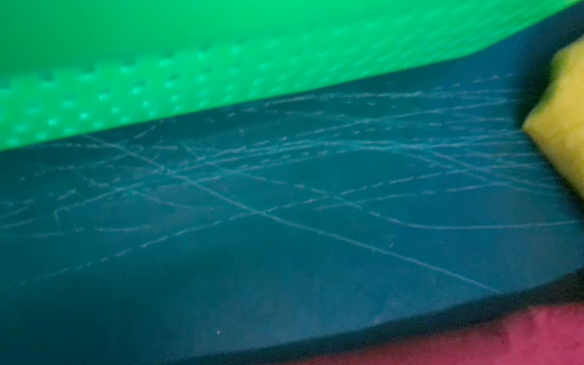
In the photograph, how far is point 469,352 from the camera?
151mm

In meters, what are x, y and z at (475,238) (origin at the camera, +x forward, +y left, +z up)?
(0.168, -0.058, -0.019)

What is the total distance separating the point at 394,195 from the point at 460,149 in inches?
1.21

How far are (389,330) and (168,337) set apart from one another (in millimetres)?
71

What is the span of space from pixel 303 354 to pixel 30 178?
96 millimetres

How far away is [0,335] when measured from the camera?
100 mm

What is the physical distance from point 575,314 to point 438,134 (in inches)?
2.80

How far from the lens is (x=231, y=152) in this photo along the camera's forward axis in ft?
0.462

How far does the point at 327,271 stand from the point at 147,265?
0.057m

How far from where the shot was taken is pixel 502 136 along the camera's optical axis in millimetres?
183

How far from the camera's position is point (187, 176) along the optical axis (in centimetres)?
13.3

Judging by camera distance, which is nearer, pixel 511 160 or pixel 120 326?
pixel 120 326

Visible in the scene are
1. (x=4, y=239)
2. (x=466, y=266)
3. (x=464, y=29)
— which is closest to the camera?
(x=4, y=239)

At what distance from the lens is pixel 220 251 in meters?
0.131

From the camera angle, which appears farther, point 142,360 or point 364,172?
point 364,172

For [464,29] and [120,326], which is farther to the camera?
[464,29]

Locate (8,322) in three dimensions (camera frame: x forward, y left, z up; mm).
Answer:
(102, 77, -35)

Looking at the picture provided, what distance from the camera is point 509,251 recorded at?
0.172 m

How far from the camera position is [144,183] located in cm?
12.7

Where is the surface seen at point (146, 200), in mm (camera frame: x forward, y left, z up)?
(126, 43, -5)

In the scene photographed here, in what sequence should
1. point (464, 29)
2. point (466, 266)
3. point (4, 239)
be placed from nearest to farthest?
point (4, 239), point (464, 29), point (466, 266)

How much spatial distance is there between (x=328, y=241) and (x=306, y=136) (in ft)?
0.108

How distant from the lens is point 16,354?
10.0 cm
